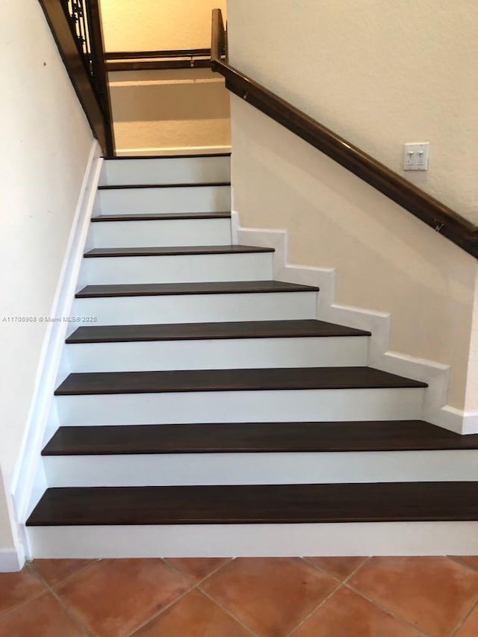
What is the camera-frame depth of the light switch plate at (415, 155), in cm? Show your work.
Opposite edges: (416, 142), (416, 171)
True size across the view ~ 10.3 cm
Apparent size = 171 - 142 = 29 px
Focal length ~ 480 px
Distance = focal length * true size / apparent size = 480 * 10.3 / 29 = 170.5 cm
